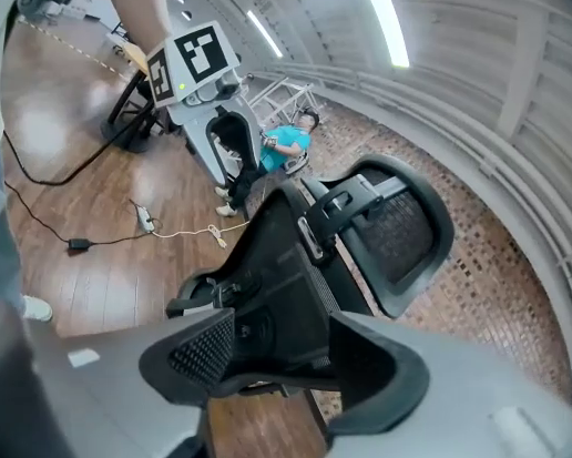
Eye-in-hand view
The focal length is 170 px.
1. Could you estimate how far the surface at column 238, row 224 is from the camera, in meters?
approx. 2.177 meters
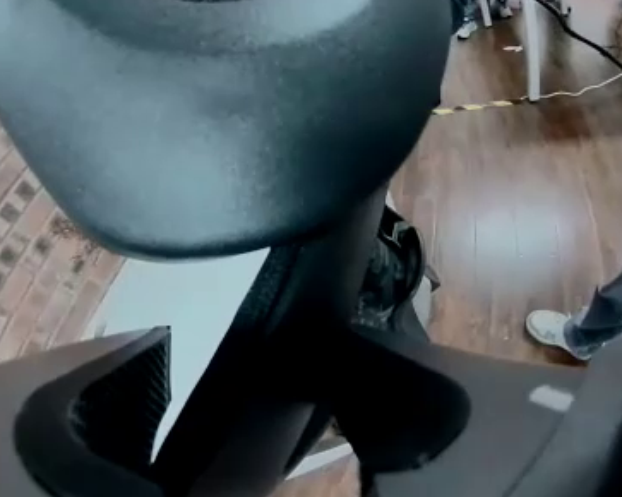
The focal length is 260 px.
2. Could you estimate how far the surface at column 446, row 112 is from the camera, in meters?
approx. 1.363 meters
